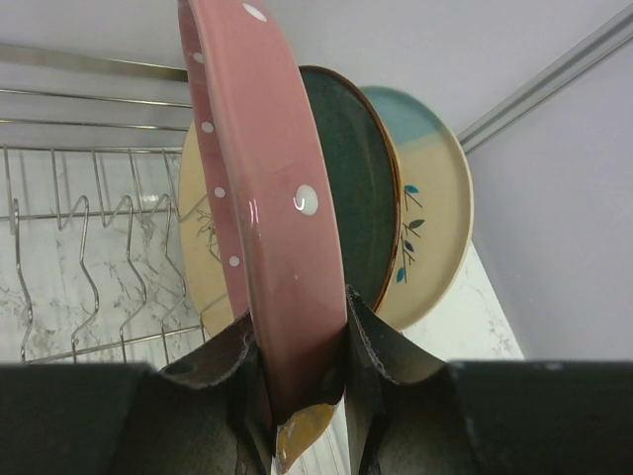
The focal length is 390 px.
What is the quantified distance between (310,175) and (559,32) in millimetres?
488

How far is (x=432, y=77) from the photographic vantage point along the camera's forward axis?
442 mm

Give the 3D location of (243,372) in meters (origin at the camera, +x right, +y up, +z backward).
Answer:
(-0.013, -0.024, -0.070)

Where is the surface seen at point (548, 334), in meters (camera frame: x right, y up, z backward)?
(0.352, -0.145, -0.577)

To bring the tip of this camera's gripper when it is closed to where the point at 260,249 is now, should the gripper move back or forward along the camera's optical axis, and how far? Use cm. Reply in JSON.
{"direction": "back", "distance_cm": 5.6}

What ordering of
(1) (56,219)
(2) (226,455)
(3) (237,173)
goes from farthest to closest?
1. (1) (56,219)
2. (3) (237,173)
3. (2) (226,455)

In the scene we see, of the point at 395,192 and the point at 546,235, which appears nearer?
the point at 395,192

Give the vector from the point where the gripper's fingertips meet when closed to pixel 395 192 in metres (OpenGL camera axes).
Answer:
(0.047, 0.046, -0.068)

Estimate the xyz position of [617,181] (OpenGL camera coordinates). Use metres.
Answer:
(0.381, 0.071, -0.481)

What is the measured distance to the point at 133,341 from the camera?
0.971ft

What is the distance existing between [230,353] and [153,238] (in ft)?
0.99

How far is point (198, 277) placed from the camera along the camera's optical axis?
1.110 feet

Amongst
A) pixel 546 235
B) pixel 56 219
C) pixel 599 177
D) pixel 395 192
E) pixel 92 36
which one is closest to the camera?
pixel 395 192

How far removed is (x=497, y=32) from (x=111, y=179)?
41.2 centimetres

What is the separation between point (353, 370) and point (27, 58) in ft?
0.99

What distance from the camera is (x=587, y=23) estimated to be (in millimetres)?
435

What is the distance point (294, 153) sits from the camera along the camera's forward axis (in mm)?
98

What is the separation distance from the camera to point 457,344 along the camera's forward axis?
0.49m

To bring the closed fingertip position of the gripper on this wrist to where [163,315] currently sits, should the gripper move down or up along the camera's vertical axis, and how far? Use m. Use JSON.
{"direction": "down", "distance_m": 0.046}

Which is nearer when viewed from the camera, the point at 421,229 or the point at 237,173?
the point at 237,173

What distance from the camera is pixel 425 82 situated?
17.59 inches

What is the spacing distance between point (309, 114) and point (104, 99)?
0.906 ft

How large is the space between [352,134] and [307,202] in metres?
0.15

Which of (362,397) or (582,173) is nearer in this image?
(362,397)

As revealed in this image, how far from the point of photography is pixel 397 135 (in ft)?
0.97

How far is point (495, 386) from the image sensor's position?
1.30 inches

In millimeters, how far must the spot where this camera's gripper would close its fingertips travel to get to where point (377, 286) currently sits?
87
